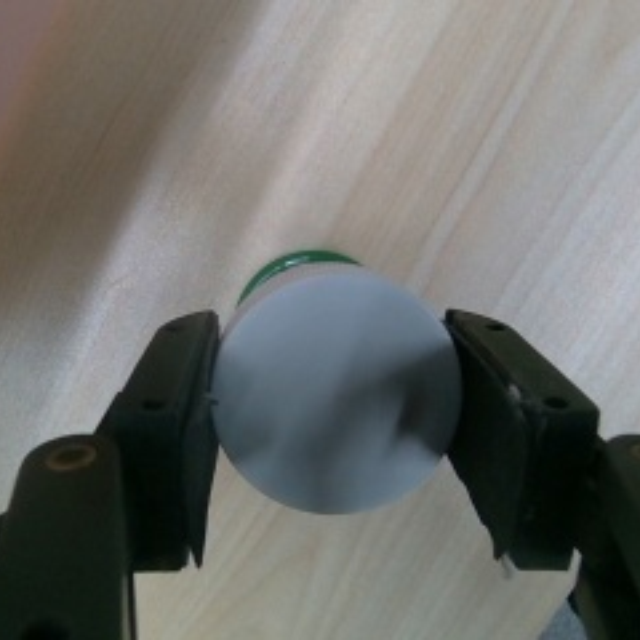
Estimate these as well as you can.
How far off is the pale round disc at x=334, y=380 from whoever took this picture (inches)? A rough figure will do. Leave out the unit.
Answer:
3
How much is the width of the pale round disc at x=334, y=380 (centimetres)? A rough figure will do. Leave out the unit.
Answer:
4
